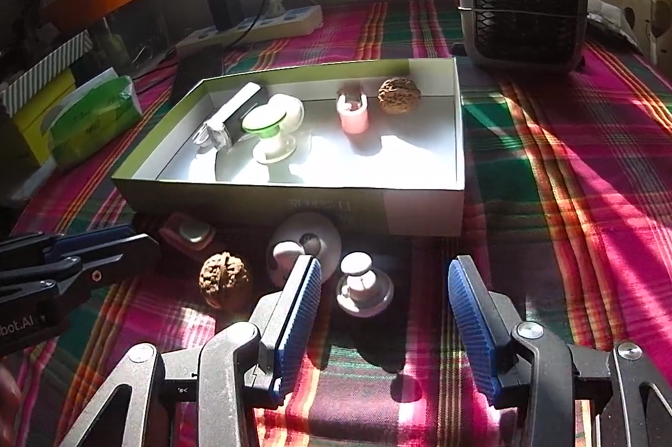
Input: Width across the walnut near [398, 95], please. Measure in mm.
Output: 32 mm
